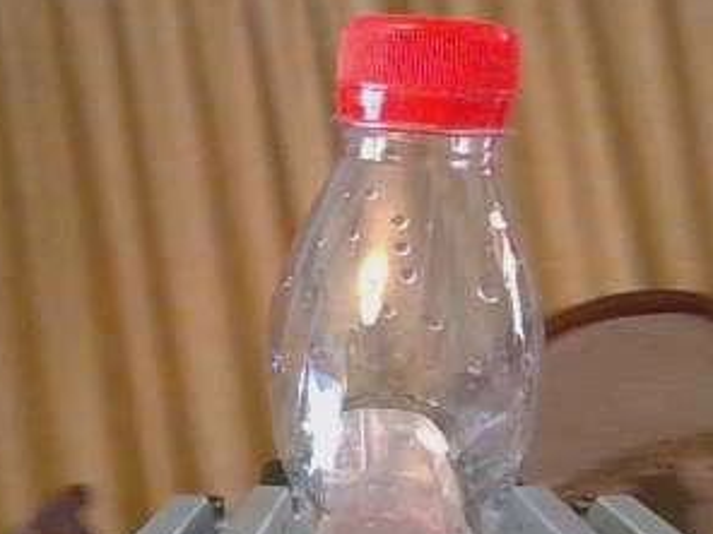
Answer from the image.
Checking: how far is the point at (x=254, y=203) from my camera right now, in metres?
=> 2.316 m.
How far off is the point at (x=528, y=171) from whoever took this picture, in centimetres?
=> 227.6 cm.
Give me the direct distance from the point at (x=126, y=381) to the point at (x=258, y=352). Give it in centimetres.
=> 35.6 cm.
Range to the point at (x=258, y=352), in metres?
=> 2.267 m.
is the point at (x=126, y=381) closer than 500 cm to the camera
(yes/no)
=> Yes.
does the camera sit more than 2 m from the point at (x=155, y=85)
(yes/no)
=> Yes.
